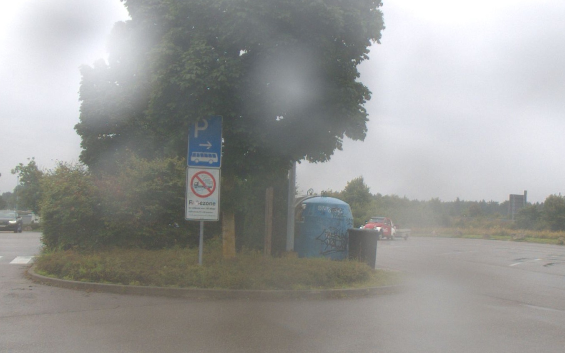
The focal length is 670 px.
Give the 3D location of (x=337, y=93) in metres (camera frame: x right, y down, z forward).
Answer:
(0.94, -1.36, 11.62)

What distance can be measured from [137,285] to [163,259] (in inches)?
74.3

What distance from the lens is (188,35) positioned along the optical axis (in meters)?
12.1

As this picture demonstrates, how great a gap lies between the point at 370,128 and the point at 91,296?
5625 millimetres

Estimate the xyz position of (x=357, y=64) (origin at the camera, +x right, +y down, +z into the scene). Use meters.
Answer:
(1.37, -1.94, 12.37)

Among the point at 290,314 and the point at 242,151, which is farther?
the point at 242,151

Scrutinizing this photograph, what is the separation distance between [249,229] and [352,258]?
13.4 feet

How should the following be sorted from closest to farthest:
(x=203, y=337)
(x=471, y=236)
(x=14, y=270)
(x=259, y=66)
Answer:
(x=203, y=337)
(x=259, y=66)
(x=14, y=270)
(x=471, y=236)

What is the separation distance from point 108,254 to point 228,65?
469 cm

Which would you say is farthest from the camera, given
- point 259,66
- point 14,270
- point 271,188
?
point 271,188

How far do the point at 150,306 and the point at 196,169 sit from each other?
295 centimetres

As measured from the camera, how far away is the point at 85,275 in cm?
1161

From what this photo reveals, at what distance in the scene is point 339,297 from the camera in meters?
11.2

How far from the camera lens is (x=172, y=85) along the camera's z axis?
11587mm

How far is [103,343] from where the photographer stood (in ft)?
23.0

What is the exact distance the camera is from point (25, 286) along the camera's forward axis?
11366 millimetres

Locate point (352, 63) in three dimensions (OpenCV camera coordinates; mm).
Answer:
(1441, -2223, 13969)

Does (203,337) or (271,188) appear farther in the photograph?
(271,188)

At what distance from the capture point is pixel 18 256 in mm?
18019

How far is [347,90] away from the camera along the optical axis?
11.4 metres

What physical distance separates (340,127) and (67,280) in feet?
17.8

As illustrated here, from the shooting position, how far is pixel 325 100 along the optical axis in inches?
447

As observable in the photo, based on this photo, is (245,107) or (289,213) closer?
(245,107)
